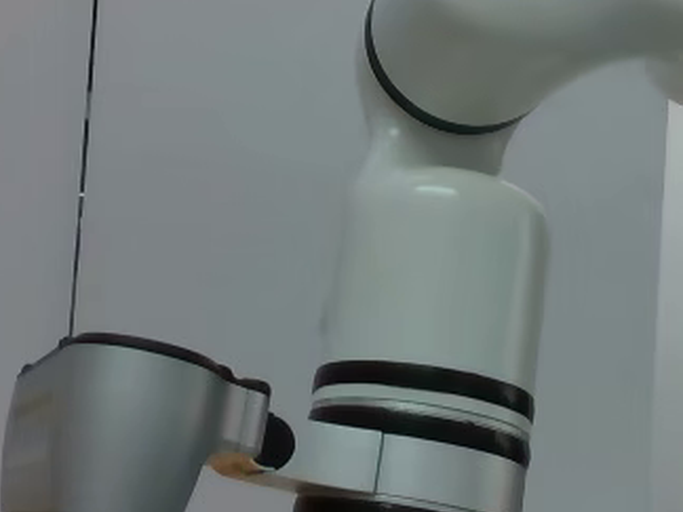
depth of the spot at pixel column 625, row 407: 83 cm
measured distance the spot at pixel column 625, row 407 to the spot at pixel column 298, row 306: 22 cm
direct distance the spot at pixel column 220, row 167–the spot at pixel column 24, row 163: 14 cm
viewer distance to the spot at pixel column 24, row 163: 83 cm
